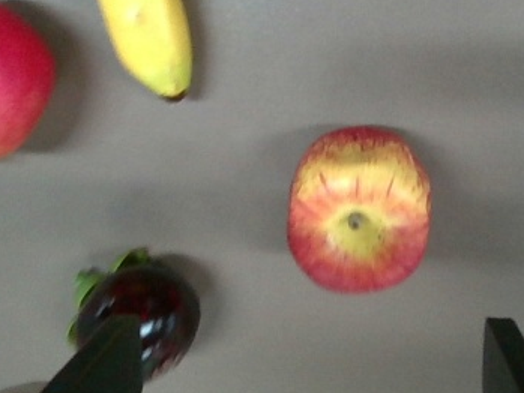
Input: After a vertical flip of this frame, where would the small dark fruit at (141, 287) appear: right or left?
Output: Left
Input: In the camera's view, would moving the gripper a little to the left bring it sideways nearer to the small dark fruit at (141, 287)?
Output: Yes
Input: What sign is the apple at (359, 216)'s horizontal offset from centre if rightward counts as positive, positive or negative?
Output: Positive
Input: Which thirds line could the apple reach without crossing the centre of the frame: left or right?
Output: Right
